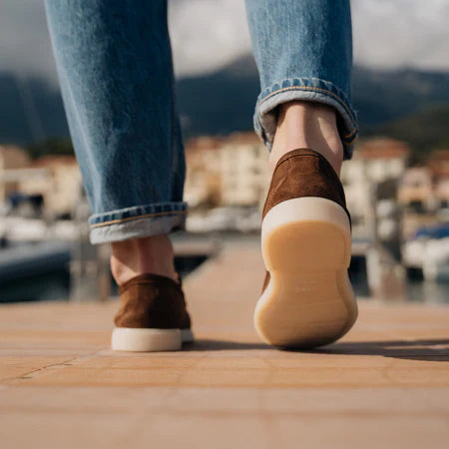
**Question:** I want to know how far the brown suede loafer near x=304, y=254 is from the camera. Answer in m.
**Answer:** It's 0.831 meters away.

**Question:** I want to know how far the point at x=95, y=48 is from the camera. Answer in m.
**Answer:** It's 0.936 meters away.

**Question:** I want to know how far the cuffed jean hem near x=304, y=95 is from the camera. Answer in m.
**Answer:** It's 0.865 meters away.

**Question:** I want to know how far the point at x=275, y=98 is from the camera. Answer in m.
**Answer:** It's 0.879 meters away.

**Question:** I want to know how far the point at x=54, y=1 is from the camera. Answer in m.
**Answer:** It's 0.954 meters away.

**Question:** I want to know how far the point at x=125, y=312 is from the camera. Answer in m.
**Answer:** It's 0.960 meters away.

